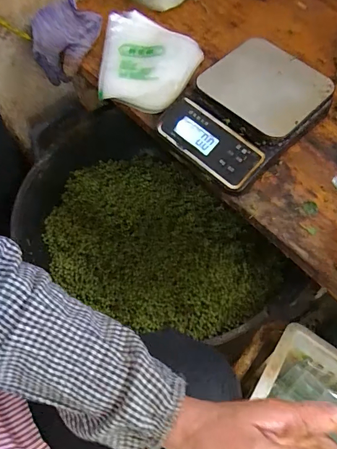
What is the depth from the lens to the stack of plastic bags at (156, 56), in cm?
53.9
